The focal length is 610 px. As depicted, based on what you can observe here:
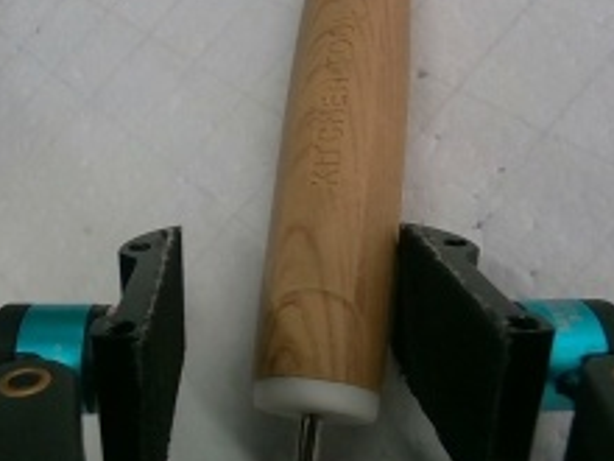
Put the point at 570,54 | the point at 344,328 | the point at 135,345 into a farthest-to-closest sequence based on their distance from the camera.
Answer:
1. the point at 570,54
2. the point at 344,328
3. the point at 135,345

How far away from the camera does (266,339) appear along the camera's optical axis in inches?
4.12

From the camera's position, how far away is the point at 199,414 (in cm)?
11.4

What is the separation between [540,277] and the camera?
0.108 m

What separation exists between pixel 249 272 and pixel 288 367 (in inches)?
1.13

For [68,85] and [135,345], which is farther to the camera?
[68,85]

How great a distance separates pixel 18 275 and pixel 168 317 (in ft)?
0.253

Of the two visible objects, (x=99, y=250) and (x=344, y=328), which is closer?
(x=344, y=328)

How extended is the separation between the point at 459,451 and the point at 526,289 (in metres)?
0.039

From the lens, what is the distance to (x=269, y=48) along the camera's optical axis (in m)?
0.147

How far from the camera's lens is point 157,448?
7.5 centimetres

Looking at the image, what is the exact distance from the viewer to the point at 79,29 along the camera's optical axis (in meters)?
0.171

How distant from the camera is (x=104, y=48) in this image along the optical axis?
0.164 meters

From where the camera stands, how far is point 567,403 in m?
0.075

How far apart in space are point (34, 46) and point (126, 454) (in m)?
0.146

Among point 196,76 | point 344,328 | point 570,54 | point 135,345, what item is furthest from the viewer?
point 196,76

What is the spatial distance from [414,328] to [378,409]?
0.067ft

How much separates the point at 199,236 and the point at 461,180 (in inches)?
2.15

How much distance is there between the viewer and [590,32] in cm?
12.5

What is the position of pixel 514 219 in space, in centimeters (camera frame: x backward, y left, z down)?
(-11.4, -3.6, -0.2)

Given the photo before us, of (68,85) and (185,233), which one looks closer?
(185,233)

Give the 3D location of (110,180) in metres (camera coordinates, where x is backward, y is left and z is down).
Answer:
(-0.145, 0.048, -0.012)

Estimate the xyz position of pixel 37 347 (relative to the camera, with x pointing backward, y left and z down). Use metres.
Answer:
(-0.074, 0.035, 0.015)
